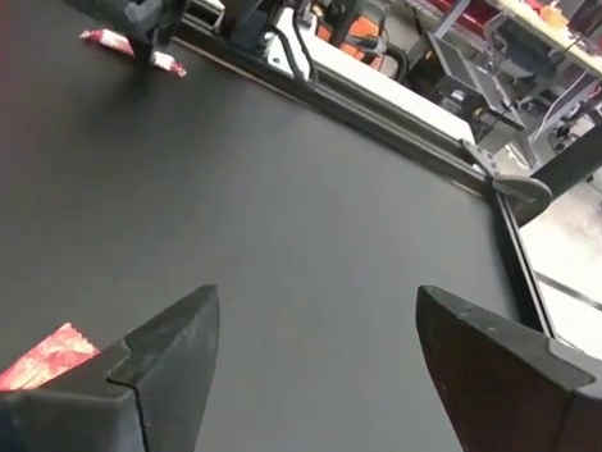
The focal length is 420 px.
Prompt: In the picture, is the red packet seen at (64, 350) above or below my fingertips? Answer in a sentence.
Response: The red packet seen at (64, 350) appears below the fingertips in the picture.

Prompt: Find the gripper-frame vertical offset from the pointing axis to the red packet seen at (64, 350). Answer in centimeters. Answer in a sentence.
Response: In the tool frame, the vertical correction needed to align with the red packet seen at (64, 350) is 7.6cm down.

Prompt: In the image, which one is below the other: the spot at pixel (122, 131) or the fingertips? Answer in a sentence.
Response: The fingertips appear below the spot at pixel (122, 131) in the image.

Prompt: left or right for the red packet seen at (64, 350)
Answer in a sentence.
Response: With the gripper as reference, the red packet seen at (64, 350) sits to the left.

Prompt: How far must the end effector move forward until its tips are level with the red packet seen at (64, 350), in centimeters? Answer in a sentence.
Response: Projected onto the approach axis, the distance from the fingertips to the red packet seen at (64, 350) comes to 8.1cm.

